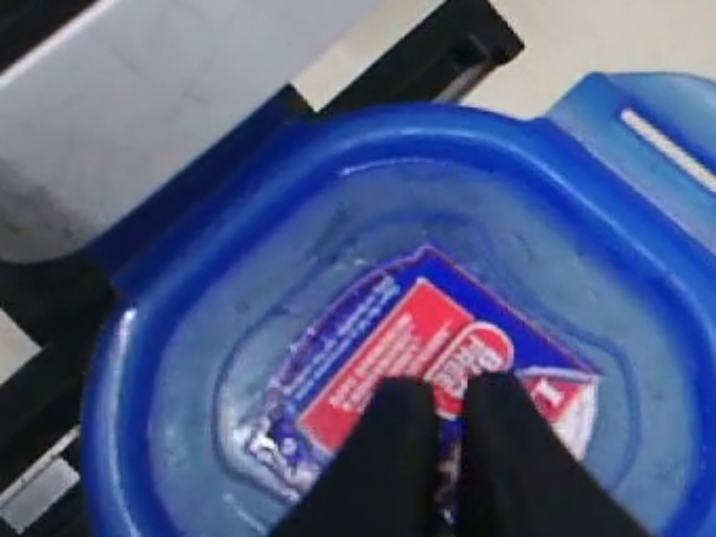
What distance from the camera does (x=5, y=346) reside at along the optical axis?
0.342 meters

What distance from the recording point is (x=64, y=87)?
128mm

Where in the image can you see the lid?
[637,302]

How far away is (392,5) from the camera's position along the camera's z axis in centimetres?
36.3

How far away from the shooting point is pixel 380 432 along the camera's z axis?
0.332 feet

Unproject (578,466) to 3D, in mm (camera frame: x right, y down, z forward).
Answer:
(20, 18, 94)

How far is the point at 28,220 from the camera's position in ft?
0.444

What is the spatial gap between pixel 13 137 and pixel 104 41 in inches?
0.63

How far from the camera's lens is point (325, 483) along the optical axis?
0.301 feet

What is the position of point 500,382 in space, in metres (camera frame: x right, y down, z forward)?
(0.016, 0.013, 0.116)

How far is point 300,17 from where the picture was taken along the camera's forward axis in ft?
0.471

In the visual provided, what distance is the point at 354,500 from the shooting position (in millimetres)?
88
